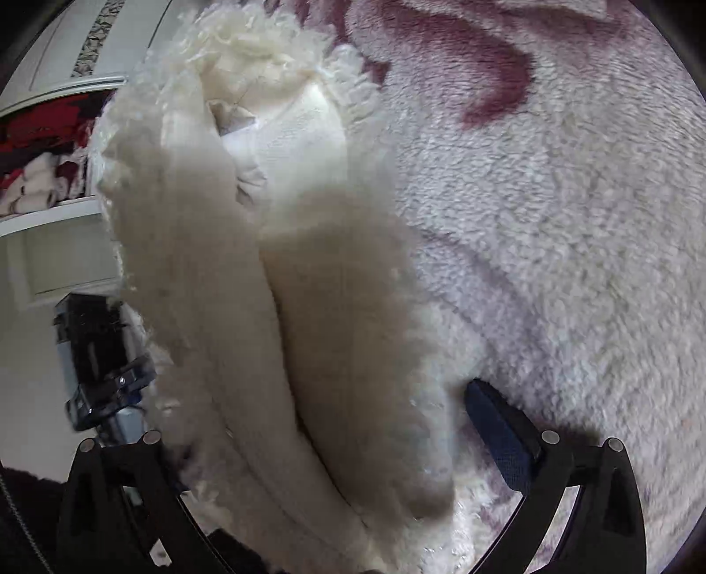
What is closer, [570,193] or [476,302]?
[570,193]

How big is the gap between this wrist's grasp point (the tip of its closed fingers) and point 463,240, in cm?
7.9

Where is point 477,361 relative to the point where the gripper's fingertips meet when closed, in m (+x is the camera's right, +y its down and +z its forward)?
(0.049, -0.011, -0.032)

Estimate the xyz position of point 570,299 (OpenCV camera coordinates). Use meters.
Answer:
(0.073, 0.001, 0.069)

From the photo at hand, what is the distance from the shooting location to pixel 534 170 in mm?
72

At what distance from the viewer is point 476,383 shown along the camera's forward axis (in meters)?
0.10

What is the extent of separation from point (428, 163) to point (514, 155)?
0.124 feet

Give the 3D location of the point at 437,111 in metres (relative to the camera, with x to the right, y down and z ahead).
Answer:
(0.038, -0.081, 0.094)

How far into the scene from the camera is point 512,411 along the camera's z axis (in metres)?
0.08

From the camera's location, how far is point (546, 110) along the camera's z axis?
0.06 metres

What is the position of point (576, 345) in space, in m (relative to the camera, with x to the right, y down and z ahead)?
(0.076, 0.016, 0.068)

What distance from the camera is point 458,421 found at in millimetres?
101

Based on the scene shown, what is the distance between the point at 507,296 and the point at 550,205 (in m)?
0.04

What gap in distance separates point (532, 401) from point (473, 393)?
0.082 ft

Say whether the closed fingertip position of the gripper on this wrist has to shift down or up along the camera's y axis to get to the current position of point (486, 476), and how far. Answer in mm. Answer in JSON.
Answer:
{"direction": "down", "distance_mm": 42}

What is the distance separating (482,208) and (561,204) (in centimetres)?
3.2

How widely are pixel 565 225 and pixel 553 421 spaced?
0.07 m

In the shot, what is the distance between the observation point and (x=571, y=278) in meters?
0.07

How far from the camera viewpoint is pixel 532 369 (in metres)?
0.08

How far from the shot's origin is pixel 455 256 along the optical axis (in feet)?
0.33

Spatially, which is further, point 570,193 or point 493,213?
point 493,213

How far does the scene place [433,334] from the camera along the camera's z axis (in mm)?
105

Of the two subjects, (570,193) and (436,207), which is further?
(436,207)

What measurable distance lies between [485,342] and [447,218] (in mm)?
51
